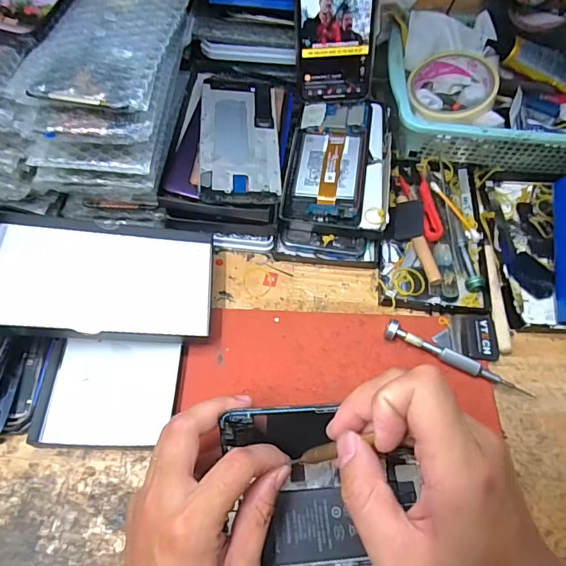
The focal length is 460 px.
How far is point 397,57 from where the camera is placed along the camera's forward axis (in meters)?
0.462

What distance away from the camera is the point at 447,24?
0.484 metres

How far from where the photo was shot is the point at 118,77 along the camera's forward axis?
314mm

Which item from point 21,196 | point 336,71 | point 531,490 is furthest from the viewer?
point 336,71

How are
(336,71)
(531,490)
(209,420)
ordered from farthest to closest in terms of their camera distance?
1. (336,71)
2. (531,490)
3. (209,420)

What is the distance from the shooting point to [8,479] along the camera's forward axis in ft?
1.074

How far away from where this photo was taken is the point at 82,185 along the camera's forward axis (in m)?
0.363

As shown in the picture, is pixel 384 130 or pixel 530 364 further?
pixel 384 130

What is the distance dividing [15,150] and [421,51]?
0.405m

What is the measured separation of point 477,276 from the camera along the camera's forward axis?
0.414 m

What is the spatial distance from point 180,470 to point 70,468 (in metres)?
0.122

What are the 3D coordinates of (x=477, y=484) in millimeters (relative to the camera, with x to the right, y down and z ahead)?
(82, 85, 191)

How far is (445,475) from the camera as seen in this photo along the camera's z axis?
0.193 metres

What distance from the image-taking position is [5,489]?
0.323m

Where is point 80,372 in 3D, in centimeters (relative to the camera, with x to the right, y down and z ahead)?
(-16.4, 7.2, 36.8)

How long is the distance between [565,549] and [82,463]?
35.1 cm

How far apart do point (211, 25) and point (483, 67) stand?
0.280 metres

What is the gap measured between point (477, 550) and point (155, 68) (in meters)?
0.346

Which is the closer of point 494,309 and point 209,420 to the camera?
point 209,420

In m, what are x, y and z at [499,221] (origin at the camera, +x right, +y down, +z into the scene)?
(0.218, -0.062, 0.459)

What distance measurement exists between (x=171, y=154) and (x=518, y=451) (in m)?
0.381

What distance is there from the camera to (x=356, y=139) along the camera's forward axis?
0.454 m
